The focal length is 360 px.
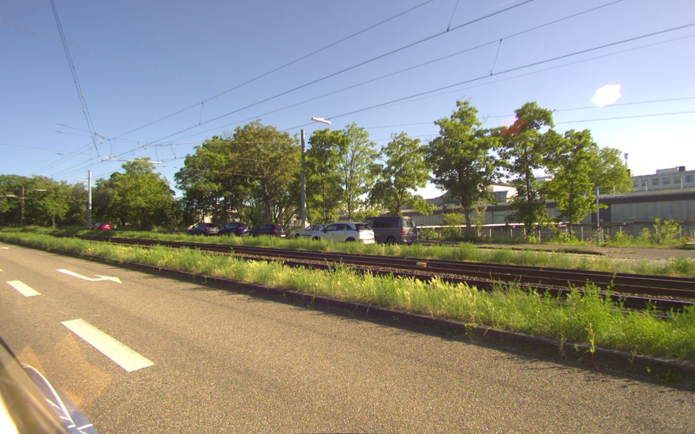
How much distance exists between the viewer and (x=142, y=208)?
214 feet

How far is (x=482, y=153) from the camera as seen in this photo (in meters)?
23.0

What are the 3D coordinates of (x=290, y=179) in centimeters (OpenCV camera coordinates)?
(-665, -458, 4666)

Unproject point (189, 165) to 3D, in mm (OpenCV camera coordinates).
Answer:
(-20214, -6526, 47674)

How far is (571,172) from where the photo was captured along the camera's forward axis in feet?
80.7

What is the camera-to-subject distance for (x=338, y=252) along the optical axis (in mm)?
16298

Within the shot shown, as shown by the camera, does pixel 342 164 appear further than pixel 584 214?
Yes

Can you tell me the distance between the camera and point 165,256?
11.2 m

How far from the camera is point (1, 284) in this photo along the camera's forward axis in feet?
30.2

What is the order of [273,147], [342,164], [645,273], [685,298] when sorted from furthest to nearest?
1. [273,147]
2. [342,164]
3. [645,273]
4. [685,298]

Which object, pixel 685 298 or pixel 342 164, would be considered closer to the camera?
pixel 685 298

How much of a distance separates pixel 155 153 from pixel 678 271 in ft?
91.6

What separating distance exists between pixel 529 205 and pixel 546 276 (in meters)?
18.2

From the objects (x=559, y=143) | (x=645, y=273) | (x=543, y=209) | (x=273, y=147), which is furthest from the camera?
(x=273, y=147)

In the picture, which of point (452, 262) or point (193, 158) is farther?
point (193, 158)

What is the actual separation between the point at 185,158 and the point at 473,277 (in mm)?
45230

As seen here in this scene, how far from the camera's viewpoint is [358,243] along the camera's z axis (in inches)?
638

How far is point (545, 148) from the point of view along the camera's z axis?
2300 centimetres

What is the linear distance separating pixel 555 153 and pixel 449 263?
618 inches

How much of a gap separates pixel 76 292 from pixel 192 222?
51.2 metres

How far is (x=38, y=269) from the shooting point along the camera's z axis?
12.1 meters

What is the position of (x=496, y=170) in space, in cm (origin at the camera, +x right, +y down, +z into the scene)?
(1107, -318, 2590)

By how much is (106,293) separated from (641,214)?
46782 millimetres
